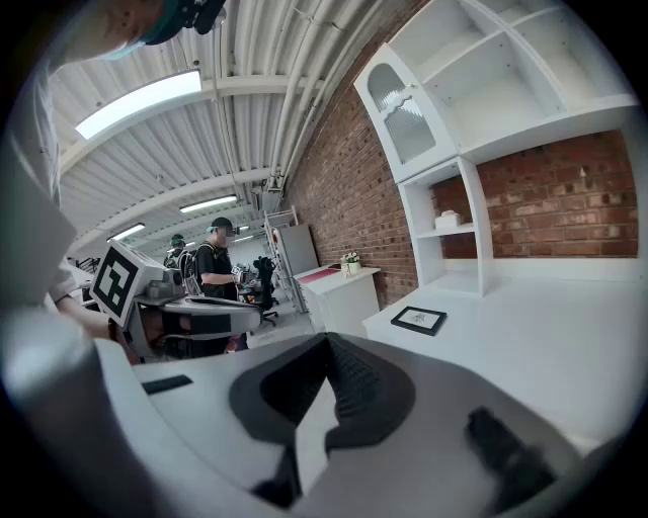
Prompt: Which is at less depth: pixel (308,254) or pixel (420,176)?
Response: Pixel (420,176) is closer.

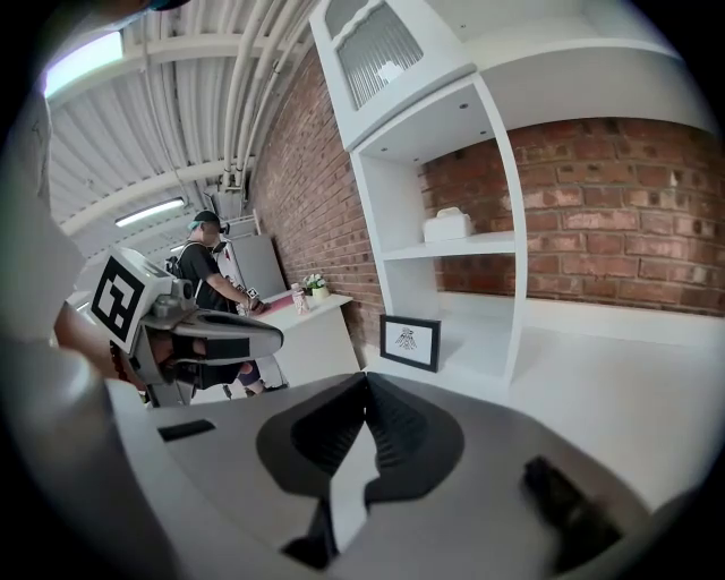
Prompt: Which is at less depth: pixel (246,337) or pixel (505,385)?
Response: Pixel (246,337) is closer.

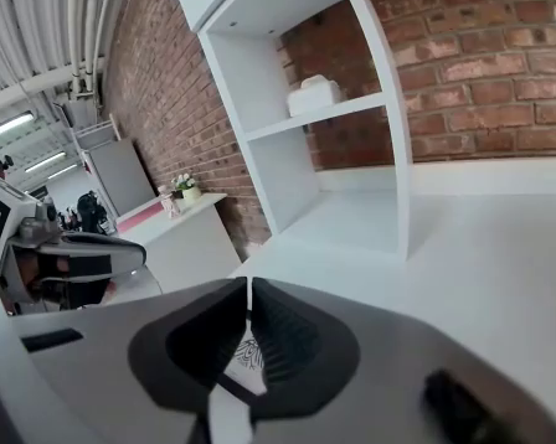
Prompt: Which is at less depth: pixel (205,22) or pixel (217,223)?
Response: Pixel (205,22) is closer.

